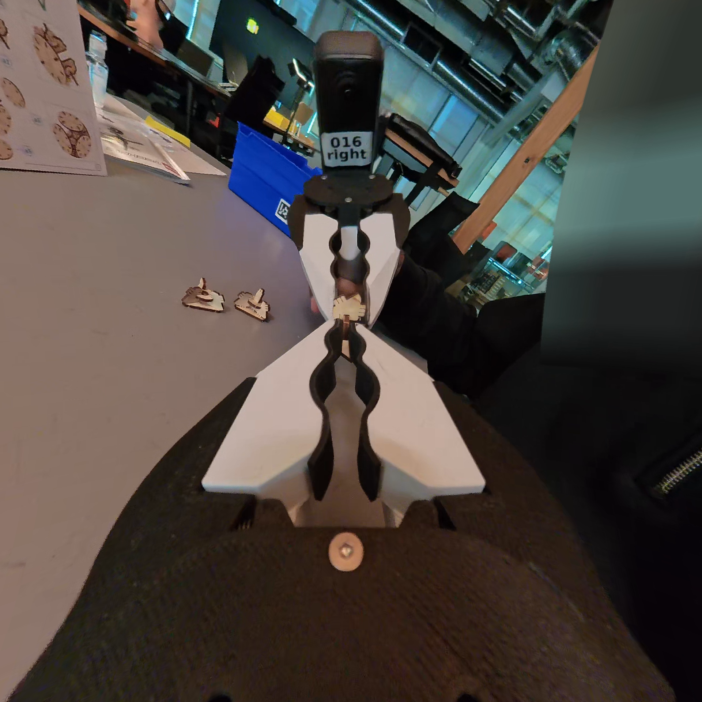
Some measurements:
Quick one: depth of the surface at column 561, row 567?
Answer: About 5.2 cm.
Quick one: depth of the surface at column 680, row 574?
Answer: About 15.4 cm.
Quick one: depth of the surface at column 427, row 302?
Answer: About 35.6 cm.
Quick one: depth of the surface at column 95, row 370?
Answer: About 16.1 cm.
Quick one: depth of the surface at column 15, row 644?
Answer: About 8.7 cm.
